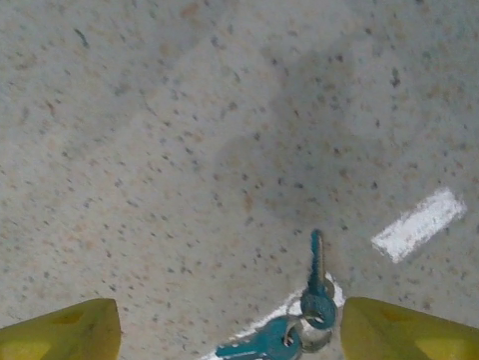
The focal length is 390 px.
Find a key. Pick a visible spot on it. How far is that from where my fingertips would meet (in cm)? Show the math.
Where the fingertips would meet: at (229, 317), depth ≈ 9.3 cm
Key: at (276, 343), depth ≈ 16.6 cm
Forward = object depth - fingertip depth = 16.6 - 9.3 = 7.3 cm
Right of the fingertips ≈ 2.1 cm
Down from the fingertips ≈ 3.8 cm
Total distance = sqrt(forward^2 + right^2 + down^2) = sqrt(7.3^2 + 2.1^2 + 3.8^2) = 8.5 cm
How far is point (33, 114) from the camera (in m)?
0.17
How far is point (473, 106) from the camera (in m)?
0.13
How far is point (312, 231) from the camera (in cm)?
15.4
